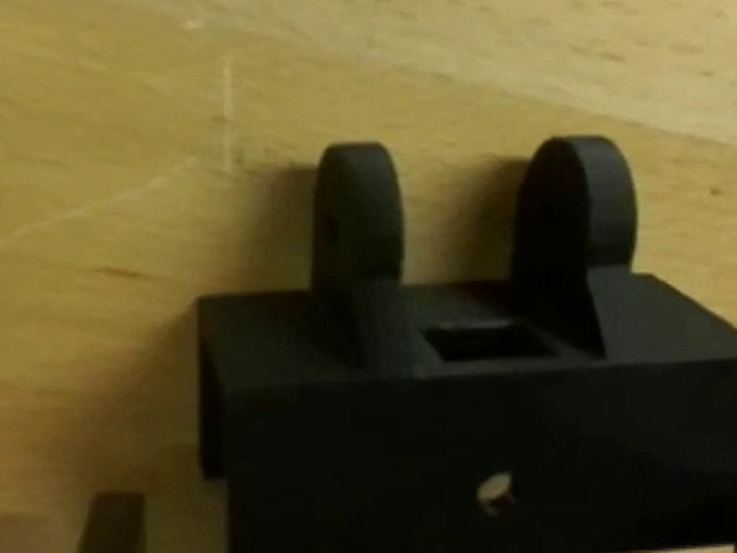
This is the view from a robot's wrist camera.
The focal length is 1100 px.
Between the spot at (315,367) and the spot at (38,463), how much farther out is the latter?
(1) 4.4 cm (2) 1.0 cm (3) 1.6 cm (4) 2.6 cm
=> 4
Could you check which is nearer to the camera, the spot at (553,516) or the spot at (700,197)?
(1) the spot at (700,197) (2) the spot at (553,516)
=> 2
How far is the thin lugs at (565,212) to the spot at (700,197)?
(1) 5.5 cm (2) 3.4 cm
=> 2
what depth is the thin lugs at (565,212) at
(1) 11.4 cm (2) 8.1 cm (3) 16.2 cm
=> 3
What's the distance to the spot at (602,331) from the camera position?
(1) 10.0 cm (2) 15.3 cm
=> 2
